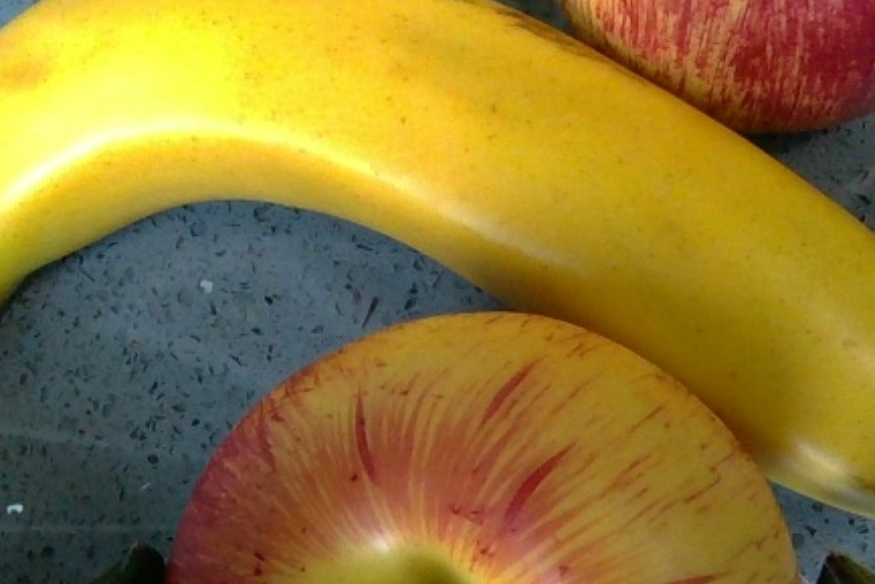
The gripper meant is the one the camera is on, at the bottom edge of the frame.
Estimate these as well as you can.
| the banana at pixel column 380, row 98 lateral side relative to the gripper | Left. |
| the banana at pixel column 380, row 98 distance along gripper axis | 42 millimeters. |
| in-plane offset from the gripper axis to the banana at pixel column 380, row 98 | Left 13 millimeters, then up 51 millimeters. |
